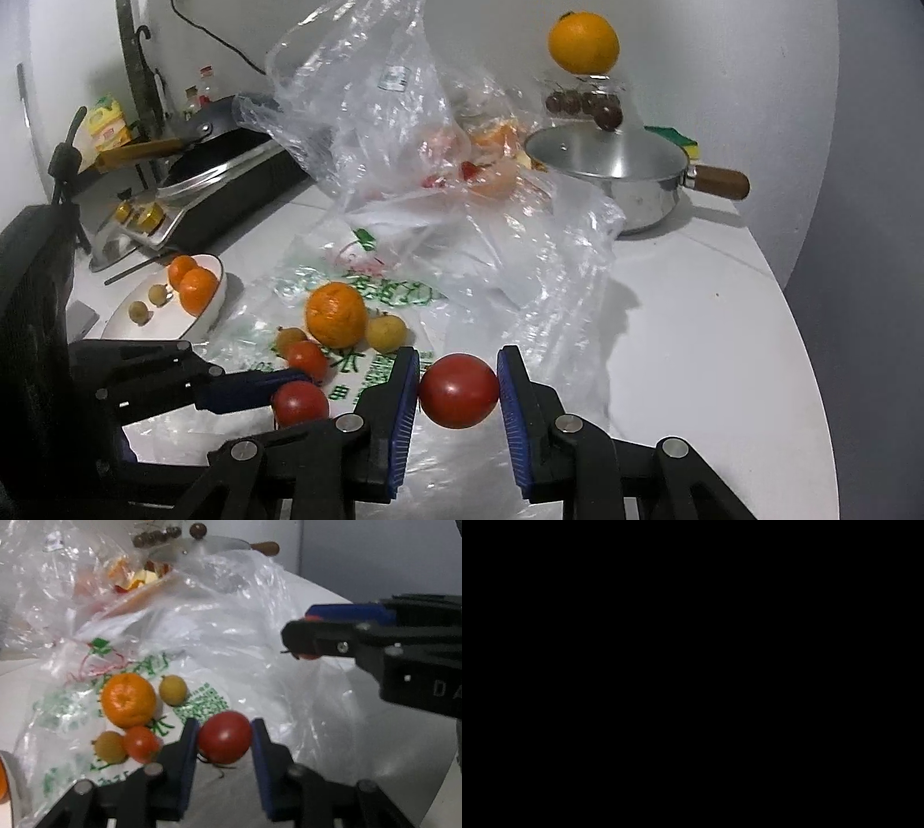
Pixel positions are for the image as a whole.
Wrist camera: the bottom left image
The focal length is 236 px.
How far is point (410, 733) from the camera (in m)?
0.154
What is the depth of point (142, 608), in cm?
21.5
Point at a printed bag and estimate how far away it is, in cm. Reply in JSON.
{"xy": [201, 703], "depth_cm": 19.9}
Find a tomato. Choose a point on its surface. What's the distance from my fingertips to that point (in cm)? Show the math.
Where the fingertips would meet: at (221, 728), depth ≈ 13.1 cm
Tomato: at (225, 737), depth ≈ 10.3 cm
Ahead = object depth - fingertip depth = 10.3 - 13.1 = -2.8 cm
Right of the fingertips ≈ 0.1 cm
Down from the fingertips ≈ -0.3 cm
Distance = √(ahead² + right² + down²) = √((-2.8)² + 0.1² + (-0.3)²) = 2.8 cm
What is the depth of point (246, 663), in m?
0.223
